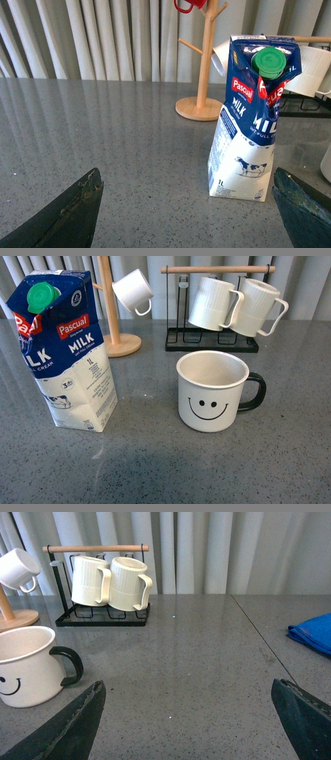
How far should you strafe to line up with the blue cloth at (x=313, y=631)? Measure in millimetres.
282 millimetres to the right, approximately.

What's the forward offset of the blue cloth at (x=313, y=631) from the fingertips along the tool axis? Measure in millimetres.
Looks like 281 millimetres.

